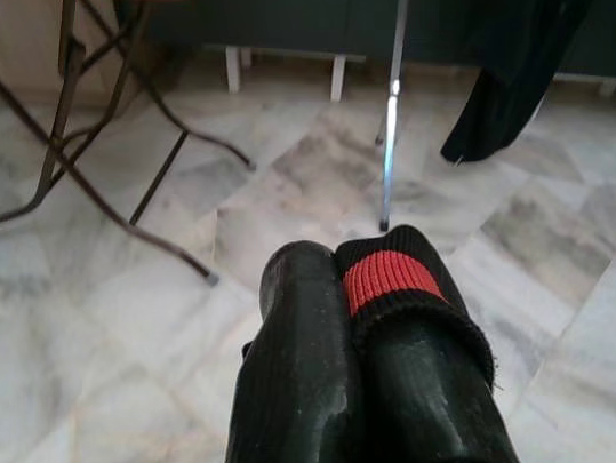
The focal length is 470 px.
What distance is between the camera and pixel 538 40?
0.986 metres

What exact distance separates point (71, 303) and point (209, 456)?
461mm

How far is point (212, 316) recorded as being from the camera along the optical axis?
99.7 cm

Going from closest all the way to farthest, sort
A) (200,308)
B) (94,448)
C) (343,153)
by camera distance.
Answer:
(94,448), (200,308), (343,153)

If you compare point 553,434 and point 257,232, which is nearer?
point 553,434

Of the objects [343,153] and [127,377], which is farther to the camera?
[343,153]

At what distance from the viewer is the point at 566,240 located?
1221mm

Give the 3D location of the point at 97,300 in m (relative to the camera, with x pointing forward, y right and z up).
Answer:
(1.015, -0.458, -0.149)

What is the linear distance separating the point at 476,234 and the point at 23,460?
1083 millimetres

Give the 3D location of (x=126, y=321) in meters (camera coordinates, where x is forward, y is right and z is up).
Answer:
(0.978, -0.381, -0.189)

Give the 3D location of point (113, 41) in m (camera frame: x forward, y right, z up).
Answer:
(1.003, -0.420, 0.410)

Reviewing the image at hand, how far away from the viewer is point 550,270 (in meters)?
1.138

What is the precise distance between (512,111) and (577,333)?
0.538 meters

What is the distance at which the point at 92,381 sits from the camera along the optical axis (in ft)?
2.894

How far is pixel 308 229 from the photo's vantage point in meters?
1.210

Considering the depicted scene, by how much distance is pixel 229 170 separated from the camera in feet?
4.523

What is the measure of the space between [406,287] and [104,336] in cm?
100.1

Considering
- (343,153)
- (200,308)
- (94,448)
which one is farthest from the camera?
(343,153)

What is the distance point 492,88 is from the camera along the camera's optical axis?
1058mm

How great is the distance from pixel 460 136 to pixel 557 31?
30.5 cm

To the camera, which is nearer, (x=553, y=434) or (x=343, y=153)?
(x=553, y=434)

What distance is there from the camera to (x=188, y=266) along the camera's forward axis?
1096mm

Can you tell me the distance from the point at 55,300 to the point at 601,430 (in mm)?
1119
